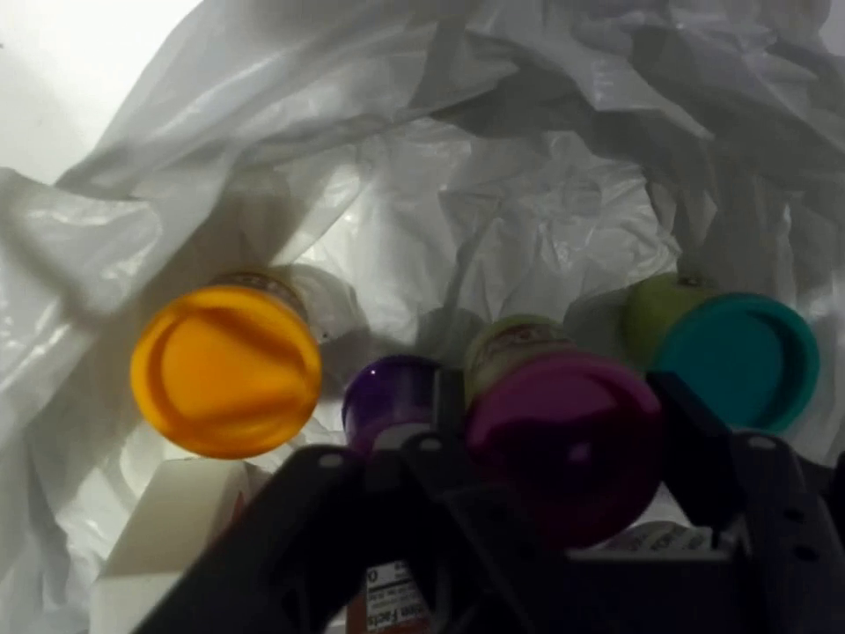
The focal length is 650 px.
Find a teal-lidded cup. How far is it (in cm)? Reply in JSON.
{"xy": [731, 340], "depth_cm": 19.9}
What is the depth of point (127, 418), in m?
0.234
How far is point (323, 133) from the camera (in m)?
0.157
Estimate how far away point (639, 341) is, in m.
0.225
